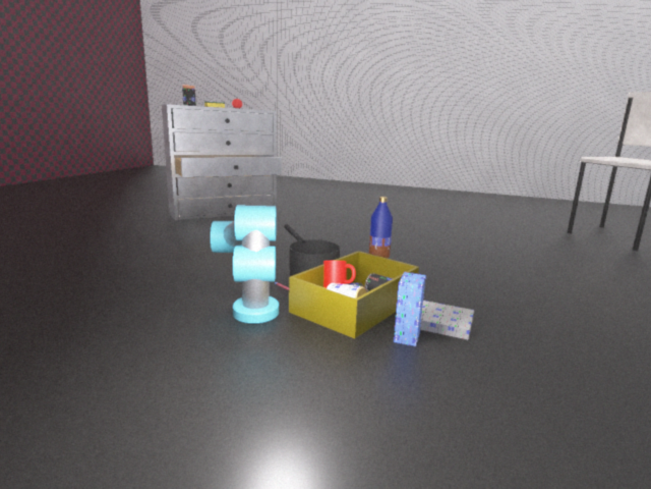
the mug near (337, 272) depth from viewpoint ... 139 cm
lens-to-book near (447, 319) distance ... 127 cm
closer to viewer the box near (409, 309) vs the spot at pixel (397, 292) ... the box near (409, 309)
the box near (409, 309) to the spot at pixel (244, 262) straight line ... 49 cm
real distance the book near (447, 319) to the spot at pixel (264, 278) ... 57 cm
